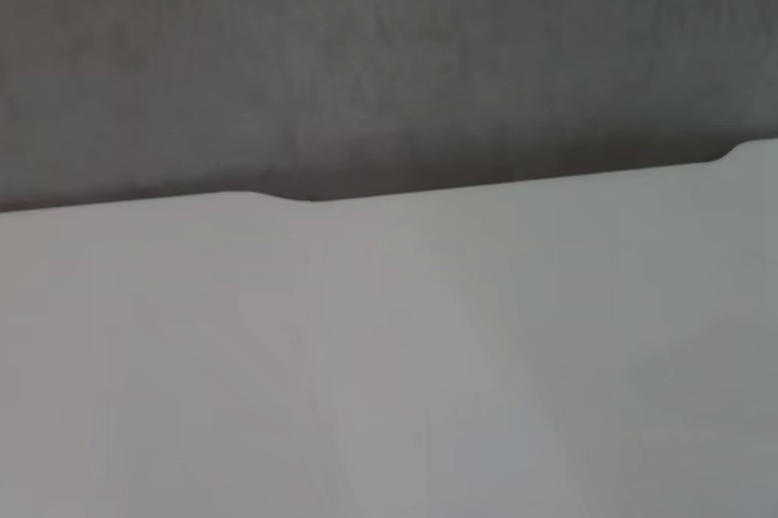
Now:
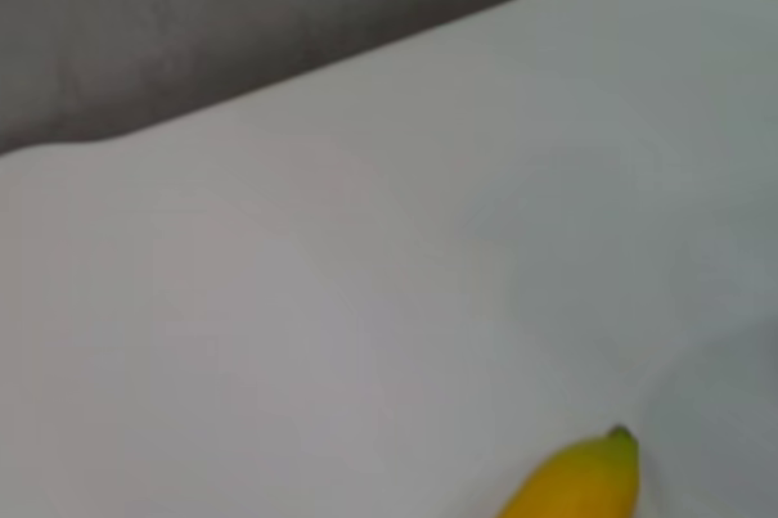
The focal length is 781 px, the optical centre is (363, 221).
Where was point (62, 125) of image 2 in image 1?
[271, 179]
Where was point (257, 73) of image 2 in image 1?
[449, 173]
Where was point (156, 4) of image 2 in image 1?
[383, 94]
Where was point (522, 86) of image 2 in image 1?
[713, 245]
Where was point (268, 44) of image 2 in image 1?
[467, 149]
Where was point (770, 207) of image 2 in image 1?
out of view
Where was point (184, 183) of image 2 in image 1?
[374, 256]
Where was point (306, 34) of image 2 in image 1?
[504, 147]
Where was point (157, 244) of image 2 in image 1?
[342, 306]
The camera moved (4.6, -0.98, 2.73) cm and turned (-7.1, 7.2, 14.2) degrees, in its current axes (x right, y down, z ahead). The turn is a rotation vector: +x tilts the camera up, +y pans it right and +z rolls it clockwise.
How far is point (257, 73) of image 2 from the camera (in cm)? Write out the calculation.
In image 1: (449, 173)
Lens distortion: small
Without the rotation = (449, 173) rotated by (7.1, -7.2, -14.2) degrees = (325, 68)
Parallax in x = 325 - 257 = 68 px
Pixels from centre = 325 - 363 = -38 px
Depth = (focal length × move right - pixels from centre × move ahead) / parallax = (781 × 4.6 - (-38) × 2.73) / 68 = (3592.6 - (-103.74)) / 68 = 3696.34 / 68 = 54.4 cm
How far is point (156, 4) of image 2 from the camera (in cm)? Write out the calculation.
In image 1: (383, 94)
Lens distortion: small
Without the rotation = (383, 94) rotated by (7.1, -7.2, -14.2) degrees = (239, 3)
Parallax in x = 239 - 156 = 83 px
Pixels from centre = 239 - 363 = -124 px
Depth = (focal length × move right - pixels from centre × move ahead) / parallax = (781 × 4.6 - (-124) × 2.73) / 83 = (3592.6 - (-338.52)) / 83 = 3931.12 / 83 = 47.4 cm
